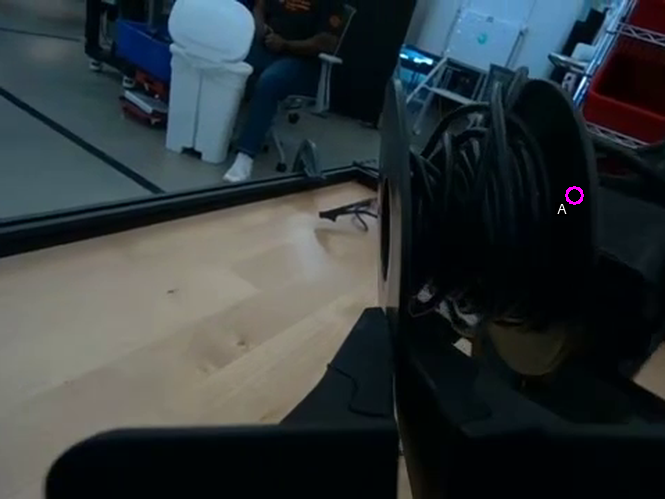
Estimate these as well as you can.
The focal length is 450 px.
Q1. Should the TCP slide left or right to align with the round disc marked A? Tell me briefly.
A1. For the round disc marked A, it's right.

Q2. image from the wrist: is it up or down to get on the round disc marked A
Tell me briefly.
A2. It has to go up to point at the round disc marked A.

